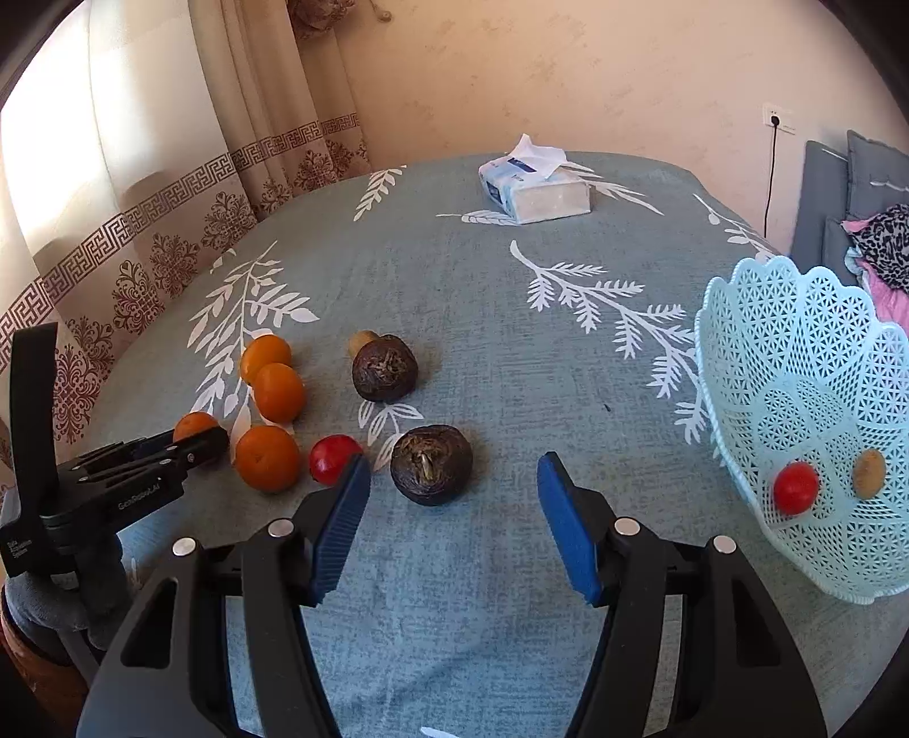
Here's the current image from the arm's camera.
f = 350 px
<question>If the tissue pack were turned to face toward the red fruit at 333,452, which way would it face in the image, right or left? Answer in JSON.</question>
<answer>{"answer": "left"}</answer>
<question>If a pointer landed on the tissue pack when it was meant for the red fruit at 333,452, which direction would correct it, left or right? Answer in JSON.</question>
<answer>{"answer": "left"}</answer>
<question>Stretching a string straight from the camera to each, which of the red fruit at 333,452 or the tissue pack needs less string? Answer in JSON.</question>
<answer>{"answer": "the red fruit"}</answer>
